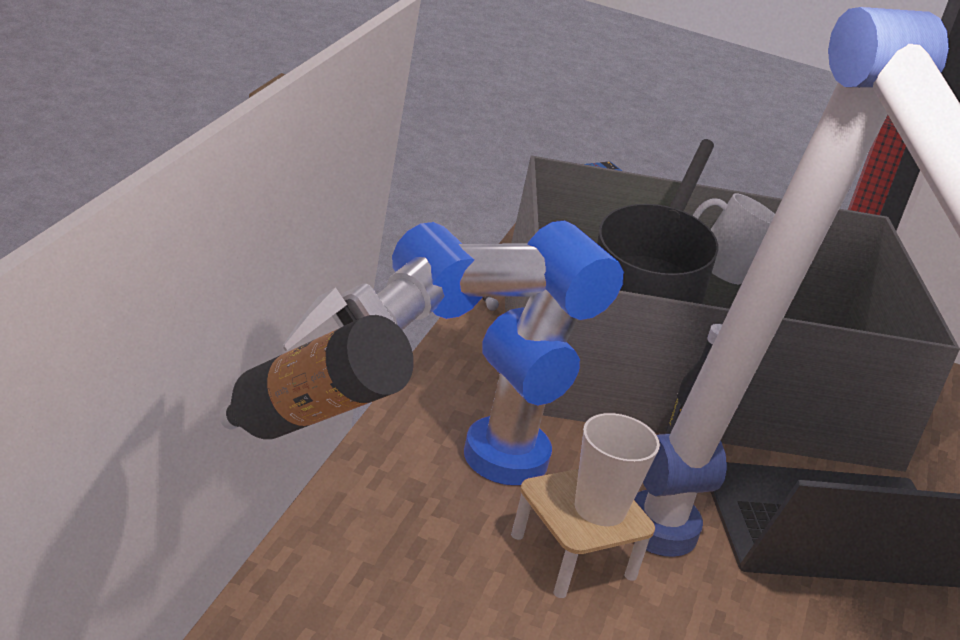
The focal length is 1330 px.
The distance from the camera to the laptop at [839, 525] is 5.3 feet.
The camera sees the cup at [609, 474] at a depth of 5.1 feet.
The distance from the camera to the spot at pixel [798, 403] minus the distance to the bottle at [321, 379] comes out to 1.6 feet.
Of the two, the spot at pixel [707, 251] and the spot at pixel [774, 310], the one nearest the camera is the spot at pixel [774, 310].
